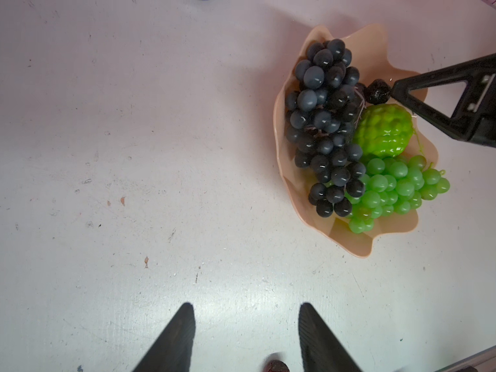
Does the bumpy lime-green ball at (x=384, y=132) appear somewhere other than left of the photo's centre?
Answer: yes
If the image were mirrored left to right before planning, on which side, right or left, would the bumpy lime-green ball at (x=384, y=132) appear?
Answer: left
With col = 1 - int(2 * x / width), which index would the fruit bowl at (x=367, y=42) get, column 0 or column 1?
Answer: column 0
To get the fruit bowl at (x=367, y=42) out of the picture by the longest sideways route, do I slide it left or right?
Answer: left
